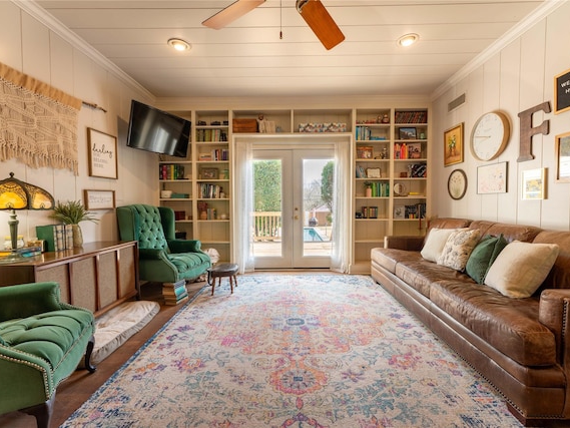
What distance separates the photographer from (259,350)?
2.07 metres

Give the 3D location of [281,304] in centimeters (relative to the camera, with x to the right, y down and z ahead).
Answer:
(-3, 100, 298)

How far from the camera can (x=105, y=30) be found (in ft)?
8.40

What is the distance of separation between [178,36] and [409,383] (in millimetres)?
3443

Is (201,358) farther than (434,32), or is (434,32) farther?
(434,32)

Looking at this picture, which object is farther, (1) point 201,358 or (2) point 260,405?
(1) point 201,358

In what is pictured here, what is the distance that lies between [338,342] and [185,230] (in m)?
3.27

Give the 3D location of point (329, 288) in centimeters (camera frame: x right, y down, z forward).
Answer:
(59, 97, 350)

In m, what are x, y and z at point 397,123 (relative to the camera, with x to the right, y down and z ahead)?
(1.77, -1.42, 4.14)

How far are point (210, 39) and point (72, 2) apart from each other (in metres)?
1.07

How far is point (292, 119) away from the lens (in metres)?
4.15

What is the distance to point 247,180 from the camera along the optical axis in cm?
434

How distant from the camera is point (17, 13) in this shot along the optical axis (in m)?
2.18

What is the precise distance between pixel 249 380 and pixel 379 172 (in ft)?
11.6

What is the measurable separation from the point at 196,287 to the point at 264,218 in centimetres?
152

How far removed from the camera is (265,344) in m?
2.15

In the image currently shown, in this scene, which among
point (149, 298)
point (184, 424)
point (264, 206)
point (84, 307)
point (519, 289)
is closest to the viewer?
point (184, 424)

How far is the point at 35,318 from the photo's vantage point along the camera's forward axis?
5.18 feet

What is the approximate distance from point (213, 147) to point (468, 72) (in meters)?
3.72

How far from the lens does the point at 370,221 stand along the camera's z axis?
445 cm

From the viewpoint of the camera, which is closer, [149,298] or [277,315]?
[277,315]

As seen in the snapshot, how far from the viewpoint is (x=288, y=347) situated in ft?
6.88

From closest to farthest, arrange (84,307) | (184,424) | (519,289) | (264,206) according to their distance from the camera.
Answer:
(184,424) → (519,289) → (84,307) → (264,206)
